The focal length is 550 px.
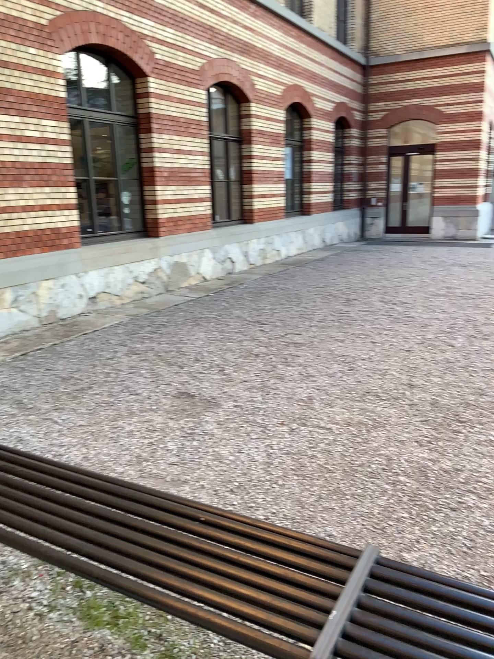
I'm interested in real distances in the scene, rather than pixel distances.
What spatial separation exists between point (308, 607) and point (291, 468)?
1745 millimetres

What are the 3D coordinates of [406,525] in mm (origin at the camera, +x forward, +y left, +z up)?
(2703, -796, -1005)

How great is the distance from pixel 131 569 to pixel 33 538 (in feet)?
1.42

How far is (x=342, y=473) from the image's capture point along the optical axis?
3209mm

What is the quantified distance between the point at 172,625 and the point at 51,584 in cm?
61

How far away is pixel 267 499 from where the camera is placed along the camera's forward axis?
2.97 metres

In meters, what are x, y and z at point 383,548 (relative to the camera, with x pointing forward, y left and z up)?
(2.54, -0.64, -1.05)

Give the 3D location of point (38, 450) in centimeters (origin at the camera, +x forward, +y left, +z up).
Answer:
(356, 135, -84)

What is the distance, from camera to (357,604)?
1.57m

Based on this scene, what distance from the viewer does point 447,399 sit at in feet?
13.8

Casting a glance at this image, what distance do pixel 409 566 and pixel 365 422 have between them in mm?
2214

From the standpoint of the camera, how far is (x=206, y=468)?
10.9ft

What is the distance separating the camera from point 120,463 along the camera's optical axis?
3.40m

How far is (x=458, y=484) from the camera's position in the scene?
3045 mm

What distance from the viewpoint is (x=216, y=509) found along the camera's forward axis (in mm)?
2043

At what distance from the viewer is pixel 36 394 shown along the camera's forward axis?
4543 millimetres

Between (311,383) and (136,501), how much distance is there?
8.99ft
